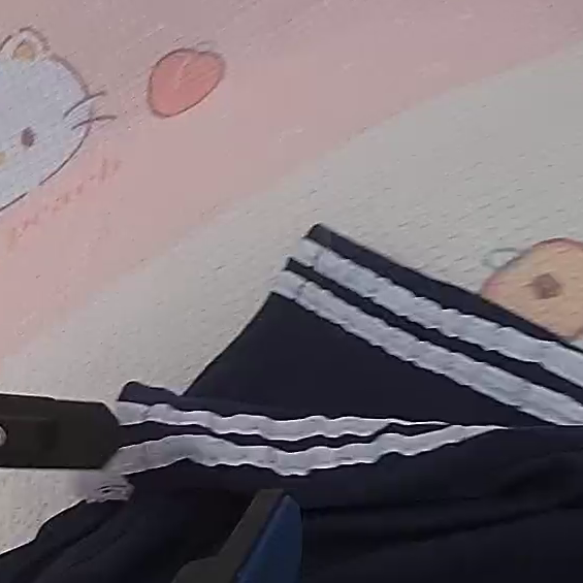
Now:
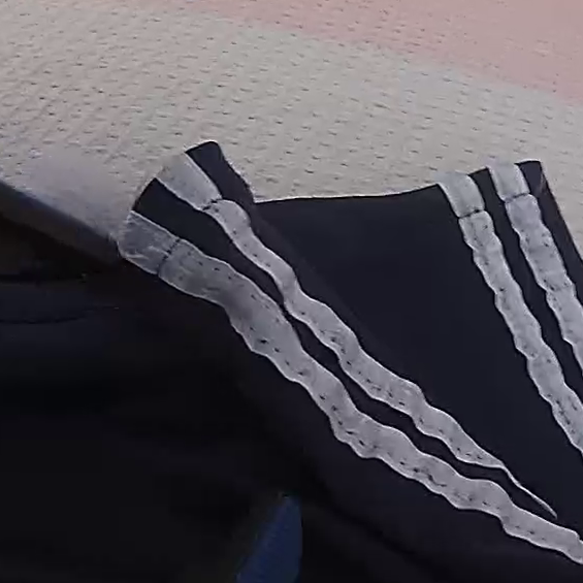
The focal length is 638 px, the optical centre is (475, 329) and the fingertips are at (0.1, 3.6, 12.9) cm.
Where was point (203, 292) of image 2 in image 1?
[173, 458]
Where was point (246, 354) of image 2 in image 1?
[211, 470]
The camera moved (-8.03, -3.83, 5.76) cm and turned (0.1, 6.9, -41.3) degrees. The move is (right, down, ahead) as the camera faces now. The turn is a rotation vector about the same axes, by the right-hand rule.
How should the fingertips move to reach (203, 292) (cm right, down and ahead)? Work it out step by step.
Match in image 1: (173, 458)
Lens distortion: too large to triangulate
Depth by eye ≈ 13.8 cm
Right of the camera ≈ -6.3 cm
Down from the camera ≈ -0.9 cm
From the fingertips = (right, down, depth) - fingertips = (-6.3, -0.9, 13.8) - (0.1, 3.6, 12.9) = (-6.4, -4.5, 0.9) cm
If I closed now, would that point be between the fingertips? no
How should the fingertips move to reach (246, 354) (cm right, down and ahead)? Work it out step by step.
Match in image 1: (211, 470)
Lens distortion: too large to triangulate
Depth by eye ≈ 13.6 cm
Right of the camera ≈ -5.1 cm
Down from the camera ≈ 0.5 cm
From the fingertips = (right, down, depth) - fingertips = (-5.1, 0.5, 13.6) - (0.1, 3.6, 12.9) = (-5.2, -3.1, 0.7) cm
If I closed now, would that point be between the fingertips? no
